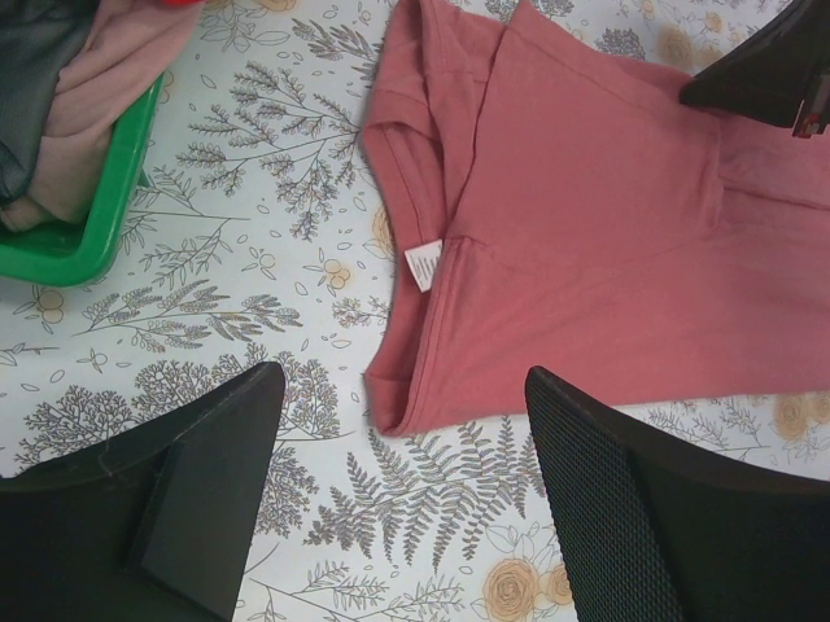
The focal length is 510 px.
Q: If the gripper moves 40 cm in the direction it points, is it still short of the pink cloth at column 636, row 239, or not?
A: no
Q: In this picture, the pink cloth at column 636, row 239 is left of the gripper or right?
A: right
